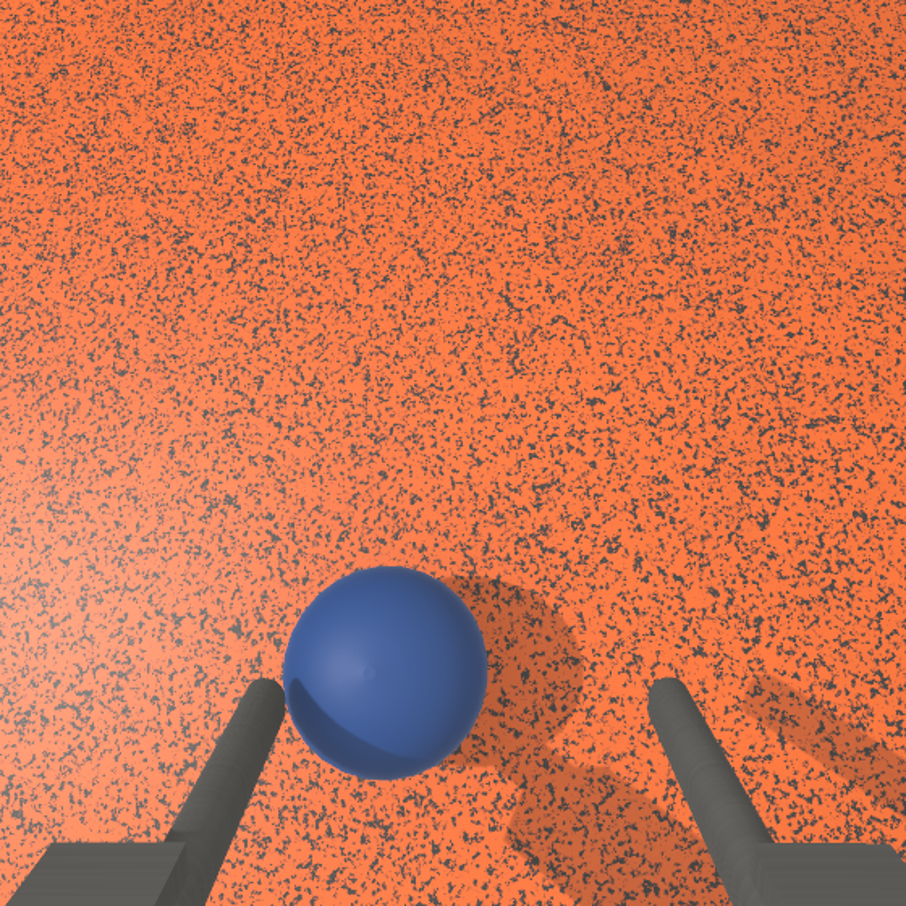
To center on the ball, the arm must translate left.
To grasp point (717, 880), the jaws have to slide right.
The displacement from the fingertips to point (135, 110) in the end-effector frame is 11cm to the left, 14cm up and 13cm forward.
The gripper's remaining advance to be level with point (735, 657) is 4cm.
In the wrist camera image, the vertical offset of point (717, 880) from the gripper's pointing line is 6cm down.
Compared with the fingertips, point (735, 657) sits off to the side by 7cm to the right.
